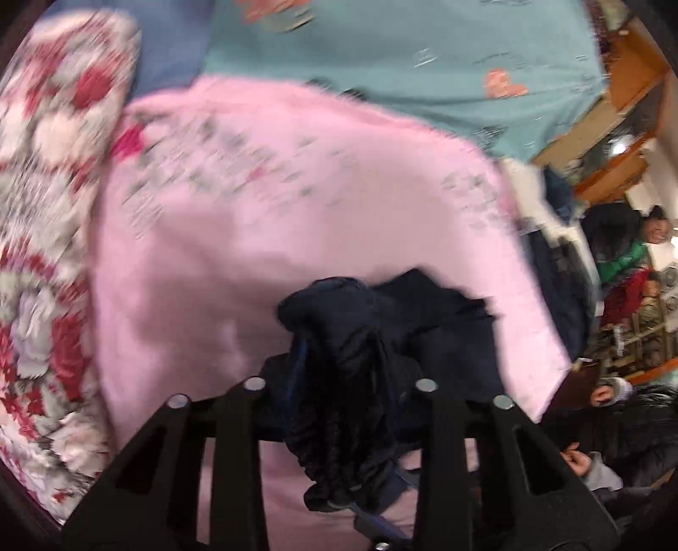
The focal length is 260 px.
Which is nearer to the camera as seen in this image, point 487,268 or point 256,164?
point 256,164

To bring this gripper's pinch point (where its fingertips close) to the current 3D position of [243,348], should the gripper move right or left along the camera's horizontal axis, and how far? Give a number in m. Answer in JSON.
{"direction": "left", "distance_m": 0.099}

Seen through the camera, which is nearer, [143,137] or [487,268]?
[143,137]

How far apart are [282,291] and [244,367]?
96 mm

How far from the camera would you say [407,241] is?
414 millimetres

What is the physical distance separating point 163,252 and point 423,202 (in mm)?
437

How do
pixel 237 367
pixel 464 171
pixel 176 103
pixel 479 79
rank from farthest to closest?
1. pixel 464 171
2. pixel 479 79
3. pixel 176 103
4. pixel 237 367

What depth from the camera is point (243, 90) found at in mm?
329

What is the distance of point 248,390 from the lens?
2.95 inches

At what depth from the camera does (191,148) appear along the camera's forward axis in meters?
0.288

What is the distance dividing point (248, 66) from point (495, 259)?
2.200 feet

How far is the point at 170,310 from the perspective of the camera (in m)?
0.227

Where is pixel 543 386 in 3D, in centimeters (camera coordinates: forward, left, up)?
(45.7, -52.0, -29.6)

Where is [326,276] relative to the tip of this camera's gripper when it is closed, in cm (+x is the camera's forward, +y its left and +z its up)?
(19.5, 1.5, 2.7)

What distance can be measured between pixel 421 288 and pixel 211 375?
28.2cm

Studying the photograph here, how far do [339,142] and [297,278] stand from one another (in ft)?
0.853

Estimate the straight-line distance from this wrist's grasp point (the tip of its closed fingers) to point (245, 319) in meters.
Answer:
0.165

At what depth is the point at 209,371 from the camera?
0.225 meters

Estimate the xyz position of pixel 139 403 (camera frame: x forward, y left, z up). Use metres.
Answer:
(0.178, 0.200, -0.134)

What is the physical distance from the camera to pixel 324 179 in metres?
0.377

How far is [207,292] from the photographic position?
25.2cm

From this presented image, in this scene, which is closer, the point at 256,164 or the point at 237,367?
the point at 237,367

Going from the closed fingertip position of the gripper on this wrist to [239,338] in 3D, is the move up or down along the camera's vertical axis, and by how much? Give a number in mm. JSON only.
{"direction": "down", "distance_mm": 36}

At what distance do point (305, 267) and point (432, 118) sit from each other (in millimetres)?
548

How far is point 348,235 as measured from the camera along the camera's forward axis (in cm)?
36.5

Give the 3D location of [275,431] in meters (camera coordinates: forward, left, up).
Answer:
(0.066, 0.019, -0.048)

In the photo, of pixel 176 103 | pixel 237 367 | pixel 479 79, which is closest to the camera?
pixel 237 367
